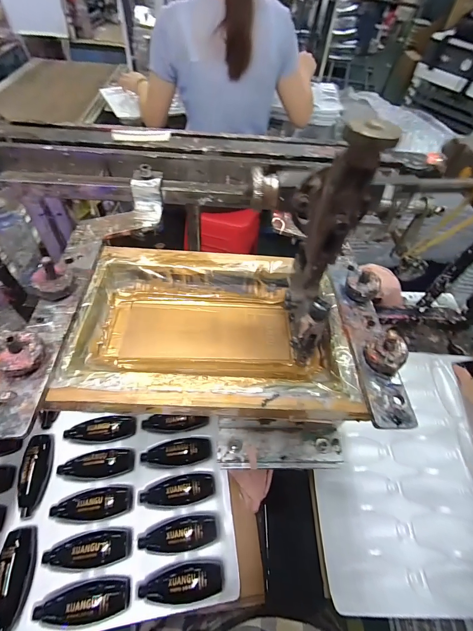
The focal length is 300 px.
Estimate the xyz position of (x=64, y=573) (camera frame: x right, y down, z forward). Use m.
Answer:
(-0.220, 0.330, 0.384)

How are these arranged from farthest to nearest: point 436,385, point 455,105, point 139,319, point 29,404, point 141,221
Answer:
point 455,105, point 436,385, point 141,221, point 139,319, point 29,404

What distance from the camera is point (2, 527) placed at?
40.1cm

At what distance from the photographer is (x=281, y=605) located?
477 mm

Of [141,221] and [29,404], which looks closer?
[29,404]

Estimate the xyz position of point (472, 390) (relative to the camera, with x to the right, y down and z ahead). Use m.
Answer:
(0.396, 0.126, 0.505)

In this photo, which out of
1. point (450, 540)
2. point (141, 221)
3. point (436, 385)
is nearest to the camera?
point (141, 221)

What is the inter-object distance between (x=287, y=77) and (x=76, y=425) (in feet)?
4.057

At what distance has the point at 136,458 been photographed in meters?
0.456

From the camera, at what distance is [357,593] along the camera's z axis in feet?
1.221

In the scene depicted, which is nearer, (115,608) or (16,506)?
(115,608)

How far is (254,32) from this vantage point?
2.913 feet

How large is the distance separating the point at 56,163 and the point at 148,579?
52.5 centimetres

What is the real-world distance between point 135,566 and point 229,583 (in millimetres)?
123

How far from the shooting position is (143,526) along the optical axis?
1.352 feet

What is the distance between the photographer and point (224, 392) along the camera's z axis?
22.2 cm

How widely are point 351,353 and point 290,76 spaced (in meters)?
1.200

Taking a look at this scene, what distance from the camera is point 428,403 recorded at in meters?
0.546

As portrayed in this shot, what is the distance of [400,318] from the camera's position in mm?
625

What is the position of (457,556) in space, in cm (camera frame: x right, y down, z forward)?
(30.4, 33.1, 41.4)

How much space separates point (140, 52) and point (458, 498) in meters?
2.088

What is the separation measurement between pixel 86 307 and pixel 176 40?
40.99 inches
